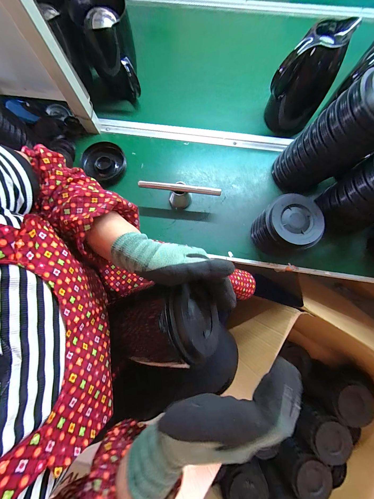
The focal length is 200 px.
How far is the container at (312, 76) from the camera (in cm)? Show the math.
Edges: (343, 18), (275, 135)
Real size ≈ 33.1 cm
Size in the image = √((343 - 275)² + (135 - 18)²) = 135 px
Distance from the camera = focal length × real size / size in the image = 200 × 33.1 / 135 = 49.0 cm
